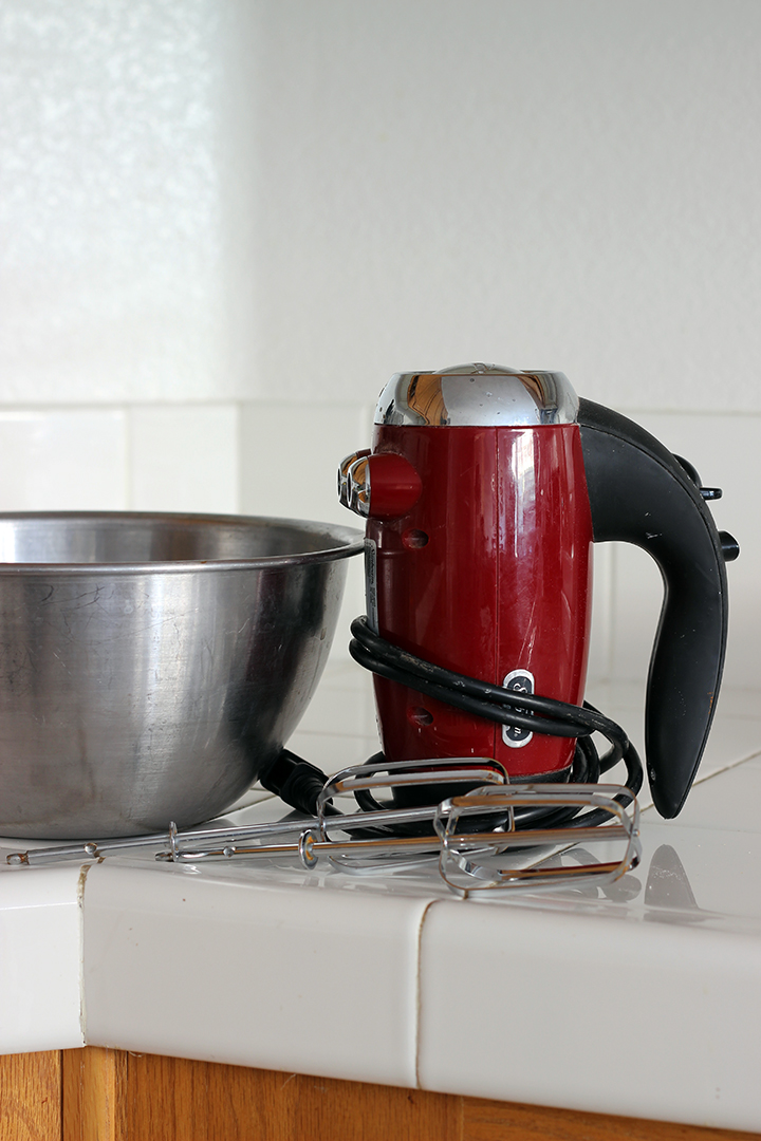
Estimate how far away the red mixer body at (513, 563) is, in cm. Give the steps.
Opposite edges: (544, 372), (544, 780)
Physical size ≈ 17.0 cm
Apparent size = 780 - 372 = 408 px
Focal length ≈ 2910 px
Depth = focal length × physical size / apparent size = 2910 × 17.0 / 408 = 121.2 cm
